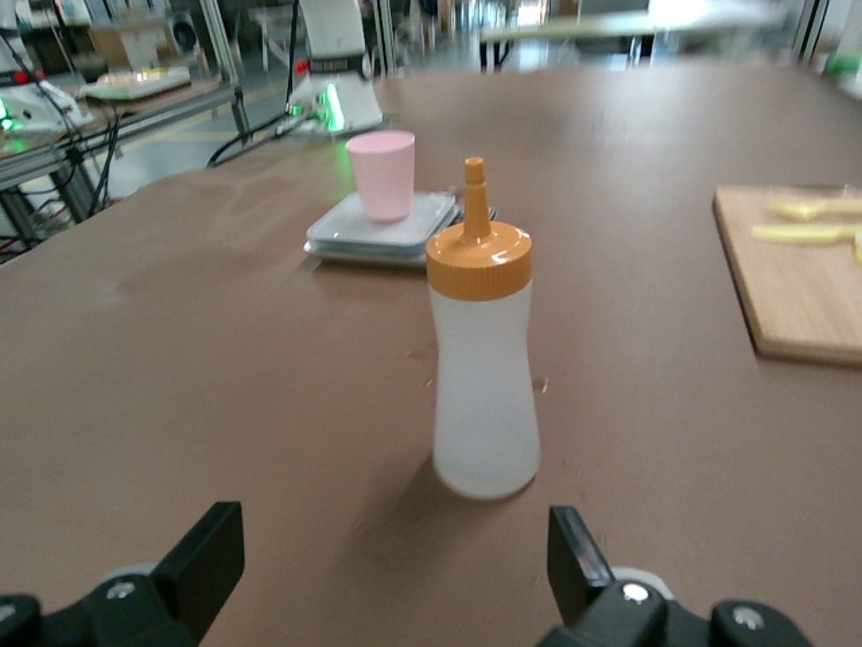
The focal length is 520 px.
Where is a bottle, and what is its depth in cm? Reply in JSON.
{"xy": [480, 259], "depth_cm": 24.2}
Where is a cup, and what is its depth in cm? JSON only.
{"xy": [384, 154], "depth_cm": 54.3}
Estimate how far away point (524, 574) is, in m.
0.282
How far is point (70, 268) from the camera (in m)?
0.652
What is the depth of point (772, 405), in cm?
36.8
